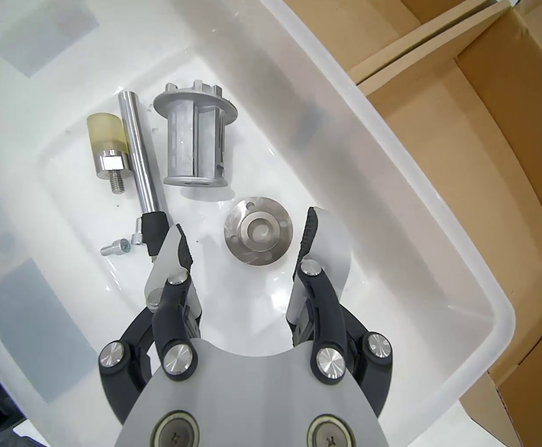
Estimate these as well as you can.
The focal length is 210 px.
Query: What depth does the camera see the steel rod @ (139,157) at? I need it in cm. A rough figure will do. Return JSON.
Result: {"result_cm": 16}
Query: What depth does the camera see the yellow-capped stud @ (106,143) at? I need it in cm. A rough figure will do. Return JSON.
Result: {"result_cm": 15}
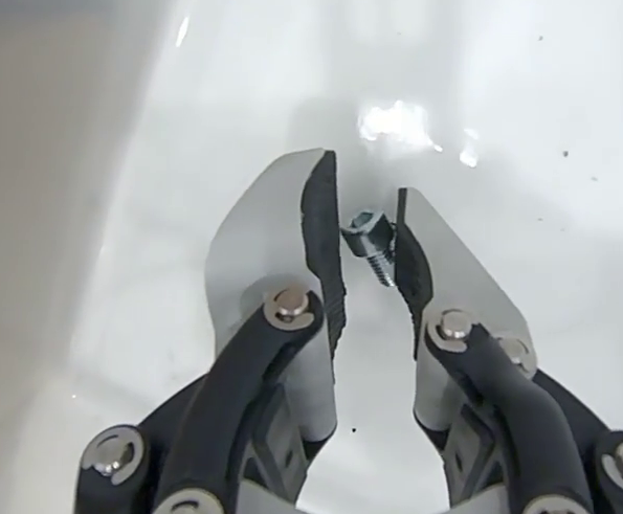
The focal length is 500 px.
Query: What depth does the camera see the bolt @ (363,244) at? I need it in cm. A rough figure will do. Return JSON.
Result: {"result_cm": 13}
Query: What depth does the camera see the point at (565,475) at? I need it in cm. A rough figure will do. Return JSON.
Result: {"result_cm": 7}
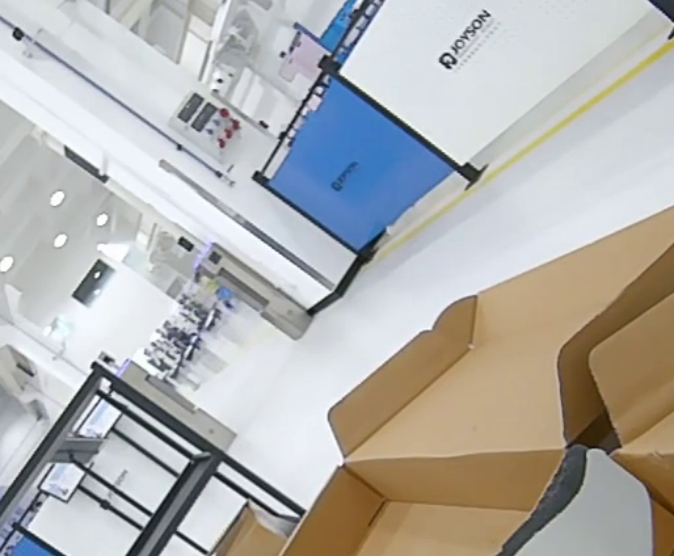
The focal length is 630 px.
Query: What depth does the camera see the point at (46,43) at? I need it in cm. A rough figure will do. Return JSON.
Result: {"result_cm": 312}
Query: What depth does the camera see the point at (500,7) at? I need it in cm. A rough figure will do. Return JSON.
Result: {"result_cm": 361}
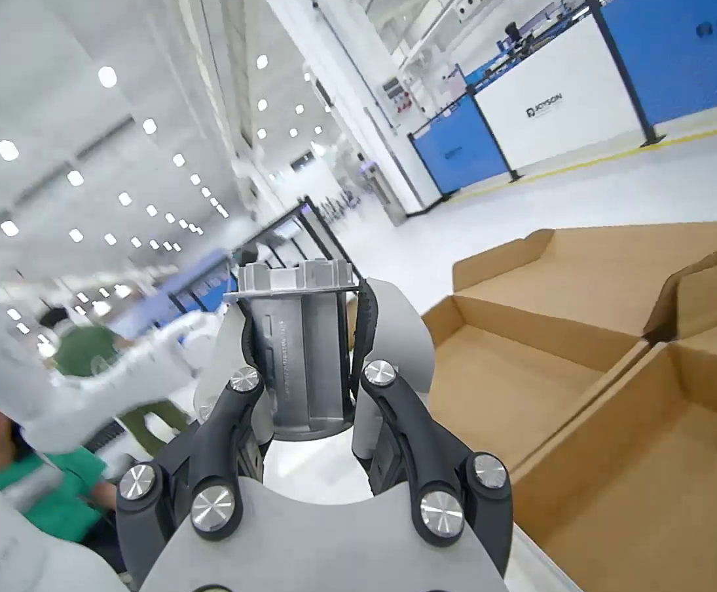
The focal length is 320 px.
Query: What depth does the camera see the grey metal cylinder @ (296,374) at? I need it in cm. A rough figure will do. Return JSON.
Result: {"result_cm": 11}
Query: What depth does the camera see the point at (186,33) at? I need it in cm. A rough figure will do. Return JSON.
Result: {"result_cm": 302}
